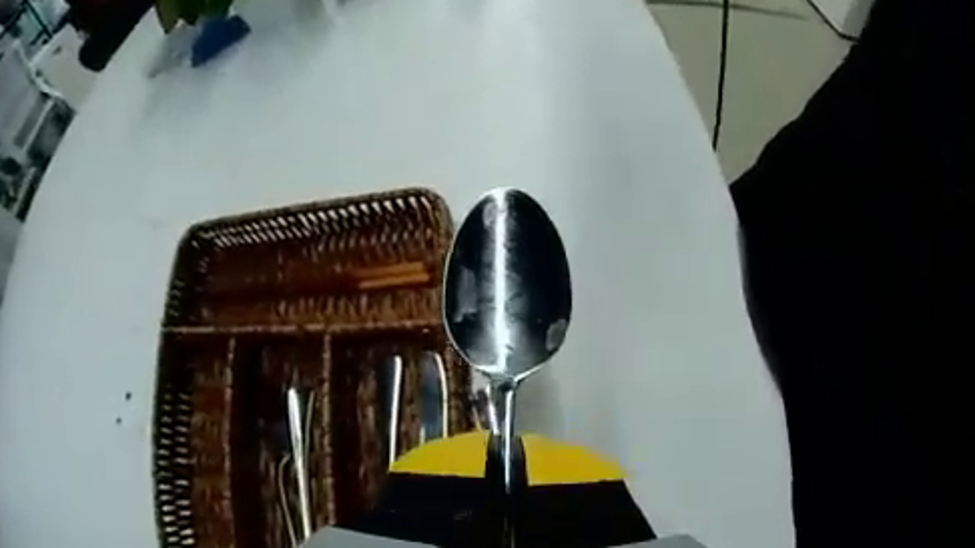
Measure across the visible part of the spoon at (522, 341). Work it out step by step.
Real size ≈ 3.3 cm
Edge pixels: (452, 341), (562, 341)
Size in pixels = 562 − 452 = 110 px
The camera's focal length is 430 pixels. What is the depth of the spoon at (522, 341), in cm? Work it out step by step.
Depth = focal length × real size ÷ size in pixels = 430 × 3.3 ÷ 110 = 12.9 cm
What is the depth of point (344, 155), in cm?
38.4
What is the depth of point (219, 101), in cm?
45.6
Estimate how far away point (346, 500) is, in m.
0.218
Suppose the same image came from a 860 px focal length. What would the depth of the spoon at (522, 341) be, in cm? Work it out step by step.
Depth = focal length × real size ÷ size in pixels = 860 × 3.3 ÷ 110 = 25.8 cm
